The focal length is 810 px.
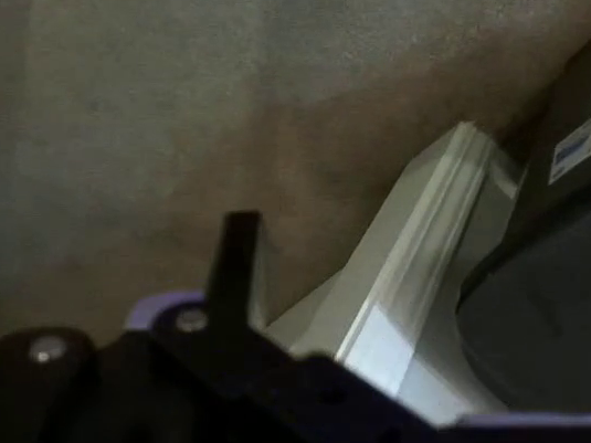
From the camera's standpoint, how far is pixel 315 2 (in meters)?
1.31

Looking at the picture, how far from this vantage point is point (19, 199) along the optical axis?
175.1cm

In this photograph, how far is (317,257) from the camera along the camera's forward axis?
1532 millimetres

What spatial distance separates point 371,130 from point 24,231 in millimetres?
845

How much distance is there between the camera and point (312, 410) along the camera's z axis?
0.09 metres

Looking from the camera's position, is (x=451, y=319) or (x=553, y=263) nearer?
(x=553, y=263)

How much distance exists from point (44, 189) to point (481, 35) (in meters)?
0.96

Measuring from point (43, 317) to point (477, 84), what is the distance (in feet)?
3.77

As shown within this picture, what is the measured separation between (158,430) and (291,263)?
1445 millimetres

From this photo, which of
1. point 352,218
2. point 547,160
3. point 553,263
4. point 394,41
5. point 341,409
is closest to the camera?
point 341,409

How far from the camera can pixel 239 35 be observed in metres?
1.38

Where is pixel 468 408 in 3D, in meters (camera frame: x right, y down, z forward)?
(0.169, 0.181, 0.795)

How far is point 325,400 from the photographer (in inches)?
3.63

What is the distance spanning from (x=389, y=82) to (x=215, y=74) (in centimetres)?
31.9

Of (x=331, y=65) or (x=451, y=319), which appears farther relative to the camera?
(x=331, y=65)

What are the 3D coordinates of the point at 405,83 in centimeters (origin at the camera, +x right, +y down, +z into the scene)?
(18.2, -22.8, 131.3)

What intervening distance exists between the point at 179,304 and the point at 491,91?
1213 mm

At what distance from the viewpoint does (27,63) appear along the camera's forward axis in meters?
1.58

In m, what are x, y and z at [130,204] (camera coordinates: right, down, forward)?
(-0.329, -0.035, 1.644)

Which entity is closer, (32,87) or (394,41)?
(394,41)

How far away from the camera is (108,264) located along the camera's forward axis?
1.74 metres

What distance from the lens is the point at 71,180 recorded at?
167.4 centimetres

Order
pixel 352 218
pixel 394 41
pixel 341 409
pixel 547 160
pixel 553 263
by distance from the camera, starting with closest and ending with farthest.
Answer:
pixel 341 409
pixel 553 263
pixel 547 160
pixel 394 41
pixel 352 218
